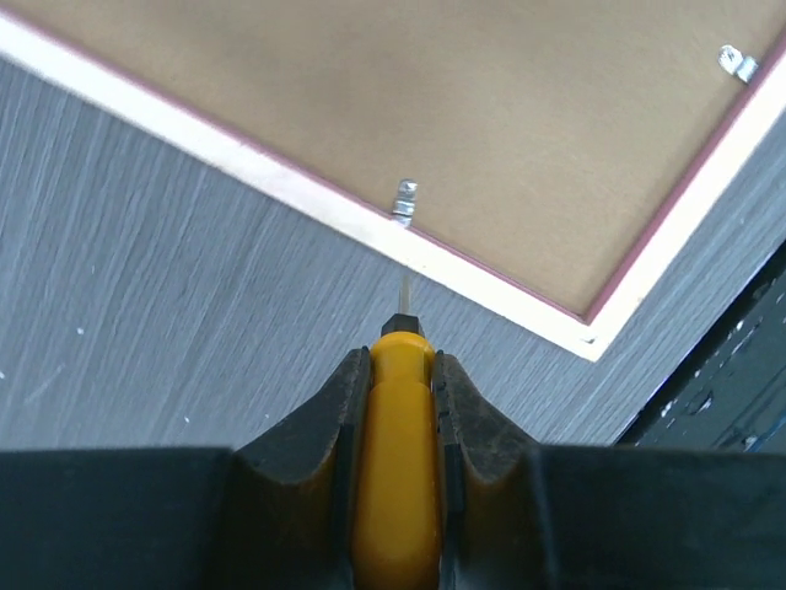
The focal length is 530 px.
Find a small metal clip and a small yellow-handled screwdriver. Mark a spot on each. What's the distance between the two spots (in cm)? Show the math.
Small metal clip: at (409, 187), depth: about 24.4 cm
Small yellow-handled screwdriver: at (394, 550), depth: about 8.0 cm
Difference across the image: about 8.9 cm
Depth difference = 24.4 - 8.0 = 16.4 cm
Distance = sqrt(difference across the image^2 + depth difference^2) = sqrt(8.9^2 + 16.4^2) = 18.7 cm
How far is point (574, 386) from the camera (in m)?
0.291
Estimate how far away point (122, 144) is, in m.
0.246
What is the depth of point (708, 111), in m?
0.231
